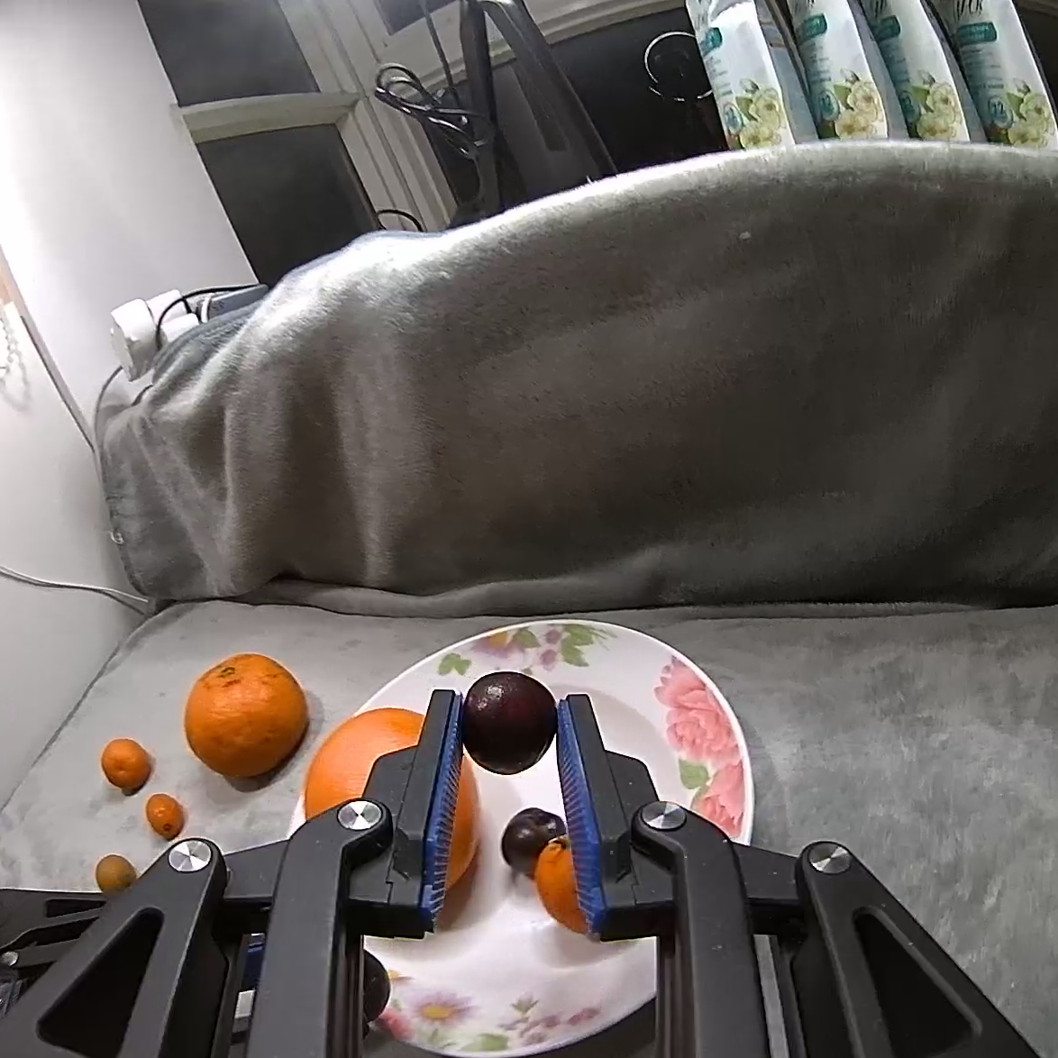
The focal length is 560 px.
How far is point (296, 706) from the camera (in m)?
0.279
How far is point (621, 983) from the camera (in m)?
0.121
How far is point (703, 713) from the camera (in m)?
0.181
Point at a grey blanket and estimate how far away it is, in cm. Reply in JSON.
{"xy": [951, 767], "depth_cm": 14.1}
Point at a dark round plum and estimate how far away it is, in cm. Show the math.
Location: (509, 722)
Edges: (509, 671), (509, 775)
Size in pixels = 775 − 671 = 104 px
Actual size ≈ 2.4 cm
Distance = focal length × actual size ÷ size in pixels = 560 × 2.4 ÷ 104 = 12.9 cm
